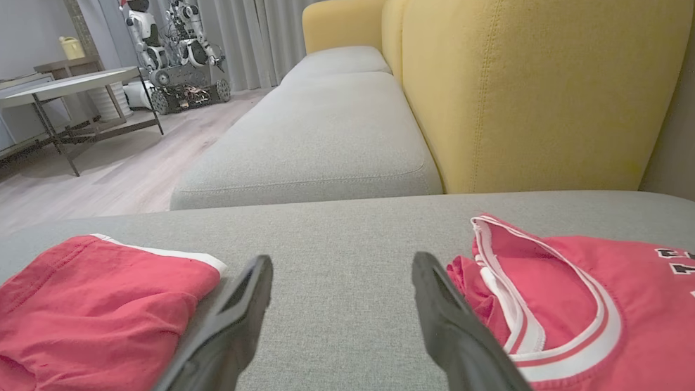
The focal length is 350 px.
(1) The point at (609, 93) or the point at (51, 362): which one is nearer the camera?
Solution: The point at (51, 362)
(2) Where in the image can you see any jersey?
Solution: (625, 349)
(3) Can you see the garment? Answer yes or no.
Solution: Yes
